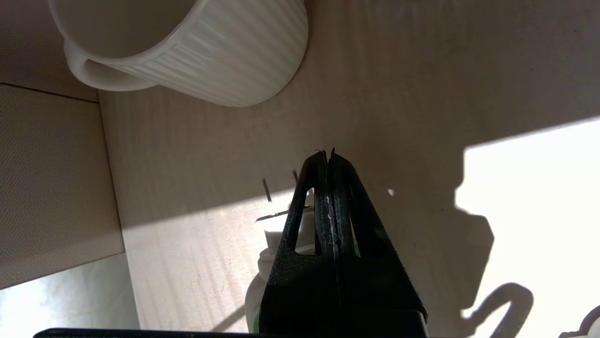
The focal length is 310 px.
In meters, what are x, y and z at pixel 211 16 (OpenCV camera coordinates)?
(-0.032, -0.057, 0.110)

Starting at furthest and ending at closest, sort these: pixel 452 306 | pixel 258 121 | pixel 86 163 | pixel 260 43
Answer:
pixel 86 163
pixel 258 121
pixel 452 306
pixel 260 43

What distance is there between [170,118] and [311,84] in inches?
4.34

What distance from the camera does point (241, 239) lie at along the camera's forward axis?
20.6 centimetres

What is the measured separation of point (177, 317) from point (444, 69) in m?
0.24

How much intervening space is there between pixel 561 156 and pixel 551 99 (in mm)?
28

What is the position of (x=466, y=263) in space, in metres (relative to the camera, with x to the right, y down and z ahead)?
(0.088, 0.048, 0.161)

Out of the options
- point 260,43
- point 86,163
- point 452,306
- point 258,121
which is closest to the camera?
point 260,43

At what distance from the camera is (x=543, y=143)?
0.15 meters

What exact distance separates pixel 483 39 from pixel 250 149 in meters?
0.15

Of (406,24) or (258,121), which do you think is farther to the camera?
(258,121)

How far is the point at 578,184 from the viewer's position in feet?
0.47

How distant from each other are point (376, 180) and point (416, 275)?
0.187ft

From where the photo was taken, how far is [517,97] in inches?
5.94

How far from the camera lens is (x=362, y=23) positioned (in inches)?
6.91

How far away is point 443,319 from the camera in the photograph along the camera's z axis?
6.47 inches

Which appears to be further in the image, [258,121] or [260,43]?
[258,121]

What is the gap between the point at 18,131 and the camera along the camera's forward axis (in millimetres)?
194

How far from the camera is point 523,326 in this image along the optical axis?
15.2 centimetres

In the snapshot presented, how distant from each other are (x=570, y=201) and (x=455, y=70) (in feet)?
0.28

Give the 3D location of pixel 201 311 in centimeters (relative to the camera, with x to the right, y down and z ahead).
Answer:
(-7.1, 10.0, 21.9)

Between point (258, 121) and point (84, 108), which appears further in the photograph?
point (84, 108)

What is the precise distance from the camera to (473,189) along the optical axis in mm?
158
